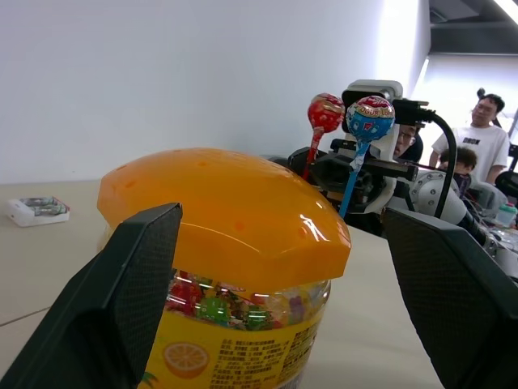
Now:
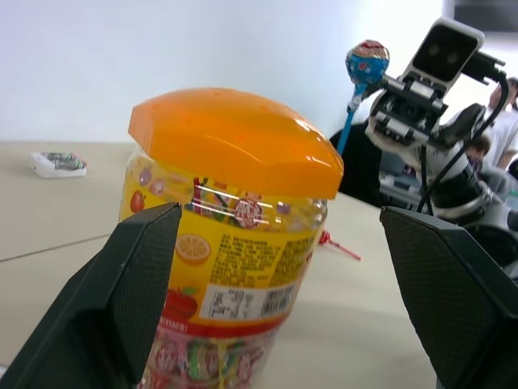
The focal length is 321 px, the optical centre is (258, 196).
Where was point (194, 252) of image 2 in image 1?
[189, 362]
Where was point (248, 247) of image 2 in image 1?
[253, 349]
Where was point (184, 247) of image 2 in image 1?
[175, 357]
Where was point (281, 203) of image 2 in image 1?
[288, 296]
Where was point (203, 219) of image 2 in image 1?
[197, 323]
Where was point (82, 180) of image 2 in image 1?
[65, 225]
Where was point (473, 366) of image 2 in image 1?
on the gripper
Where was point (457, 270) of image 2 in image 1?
on the gripper
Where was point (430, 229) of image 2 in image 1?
on the gripper
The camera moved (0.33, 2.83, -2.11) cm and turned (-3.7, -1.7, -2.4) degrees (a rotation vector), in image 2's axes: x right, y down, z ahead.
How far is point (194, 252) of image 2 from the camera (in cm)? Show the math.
In image 1: (189, 362)
Lens distortion: small
Without the rotation = (189, 362) rotated by (3.7, 1.7, 2.4) degrees = (195, 333)
Parallax in y = 333 - 252 = 81 px
Pixels from centre = 333 - 196 = 137 px
Depth = (focal length · move down - pixels from centre · move ahead) / parallax = (321 · 2.83 - 137 · (-2.11)) / 81 = (908.43 - (-289.07)) / 81 = 1197.5 / 81 = 14.8 cm
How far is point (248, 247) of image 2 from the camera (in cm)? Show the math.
In image 1: (253, 349)
Lens distortion: small
Without the rotation = (253, 349) rotated by (3.7, 1.7, 2.4) degrees = (257, 324)
Parallax in y = 324 - 247 = 77 px
Pixels from centre = 324 - 196 = 128 px
Depth = (focal length · move down - pixels from centre · move ahead) / parallax = (321 · 2.83 - 128 · (-2.11)) / 77 = (908.43 - (-270.08)) / 77 = 1178.51 / 77 = 15.3 cm
